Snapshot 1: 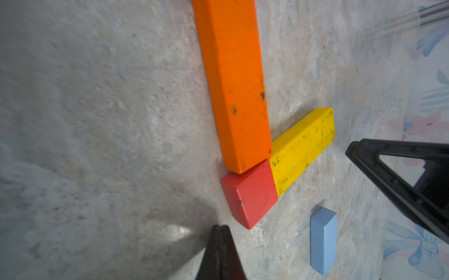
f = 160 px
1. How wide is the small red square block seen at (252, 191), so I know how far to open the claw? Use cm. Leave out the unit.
3.3
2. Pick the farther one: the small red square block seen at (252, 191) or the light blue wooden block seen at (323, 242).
light blue wooden block
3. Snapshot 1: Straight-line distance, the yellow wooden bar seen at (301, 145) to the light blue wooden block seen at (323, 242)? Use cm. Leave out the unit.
11.6
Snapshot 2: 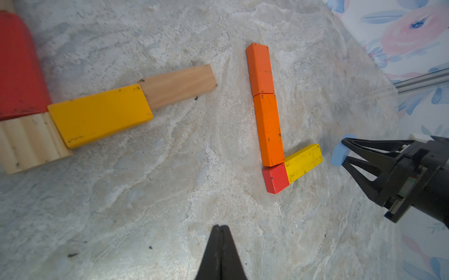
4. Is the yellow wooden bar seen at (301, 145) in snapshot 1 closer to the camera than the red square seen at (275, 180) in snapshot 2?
yep
